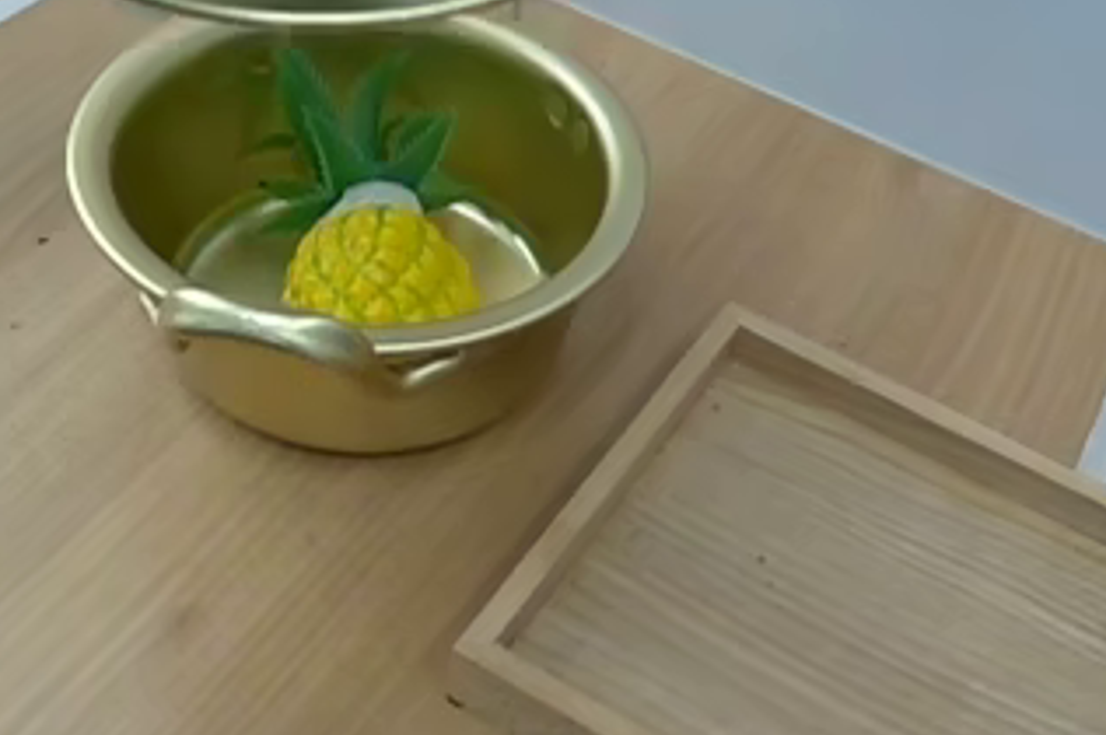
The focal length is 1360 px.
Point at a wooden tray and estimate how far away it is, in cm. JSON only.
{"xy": [824, 617], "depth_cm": 38.8}
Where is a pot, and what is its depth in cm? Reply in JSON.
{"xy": [173, 162], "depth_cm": 42.7}
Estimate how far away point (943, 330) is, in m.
0.486
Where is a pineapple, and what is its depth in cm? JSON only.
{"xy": [372, 264], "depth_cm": 38.7}
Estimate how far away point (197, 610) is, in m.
0.372
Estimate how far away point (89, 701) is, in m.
0.350
